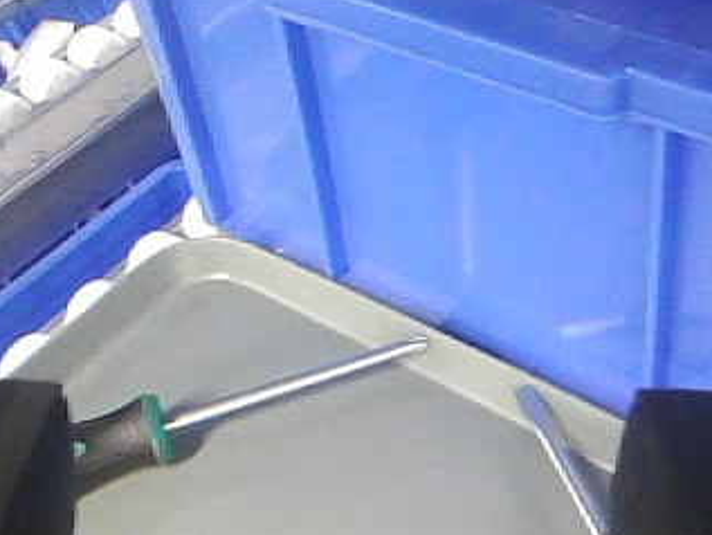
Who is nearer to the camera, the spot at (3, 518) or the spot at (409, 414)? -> The spot at (3, 518).
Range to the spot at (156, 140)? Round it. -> 56 cm.
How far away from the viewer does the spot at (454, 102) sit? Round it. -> 34 cm.
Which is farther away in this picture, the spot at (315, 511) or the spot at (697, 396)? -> The spot at (315, 511).
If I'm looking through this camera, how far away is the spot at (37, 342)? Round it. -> 47 cm.
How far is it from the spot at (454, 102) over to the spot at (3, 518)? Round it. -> 26 cm.
